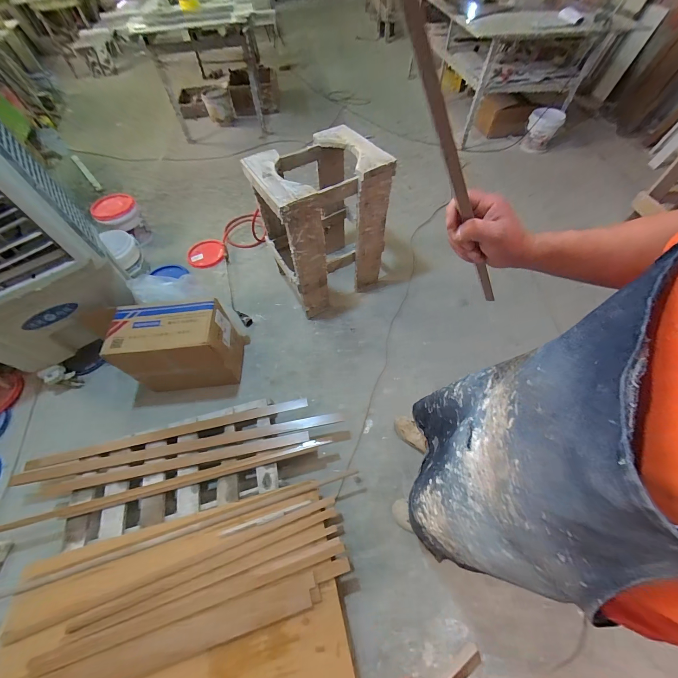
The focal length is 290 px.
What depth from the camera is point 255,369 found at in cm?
154.7

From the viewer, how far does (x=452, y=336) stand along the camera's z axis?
64.95 inches

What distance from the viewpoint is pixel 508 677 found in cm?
91.7

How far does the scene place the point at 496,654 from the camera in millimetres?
944

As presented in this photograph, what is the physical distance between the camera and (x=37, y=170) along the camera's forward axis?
39.35 inches

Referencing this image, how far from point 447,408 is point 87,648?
1290 millimetres

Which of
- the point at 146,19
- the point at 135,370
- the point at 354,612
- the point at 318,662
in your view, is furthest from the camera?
the point at 146,19

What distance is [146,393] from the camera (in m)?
1.478

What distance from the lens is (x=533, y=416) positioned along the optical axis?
1.047 ft

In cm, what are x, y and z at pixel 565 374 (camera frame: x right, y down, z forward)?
(23.0, 3.6, 29.7)

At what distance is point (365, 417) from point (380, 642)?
0.764 metres

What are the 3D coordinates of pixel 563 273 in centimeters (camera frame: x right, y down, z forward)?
(30.6, -8.9, 39.8)

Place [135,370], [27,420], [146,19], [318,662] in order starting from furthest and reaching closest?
[146,19]
[27,420]
[135,370]
[318,662]

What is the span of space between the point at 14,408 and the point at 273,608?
1.583 meters

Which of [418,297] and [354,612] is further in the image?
[418,297]

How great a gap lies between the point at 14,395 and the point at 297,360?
142.3 cm

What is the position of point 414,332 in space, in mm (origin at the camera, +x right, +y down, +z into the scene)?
(439, -39, 1693)

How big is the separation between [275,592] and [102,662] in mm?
521

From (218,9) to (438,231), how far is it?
6.725 feet

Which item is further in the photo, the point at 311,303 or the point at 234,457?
the point at 311,303

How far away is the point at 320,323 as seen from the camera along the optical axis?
67.46 inches

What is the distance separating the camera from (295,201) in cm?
111.4

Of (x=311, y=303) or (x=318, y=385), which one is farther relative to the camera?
(x=311, y=303)
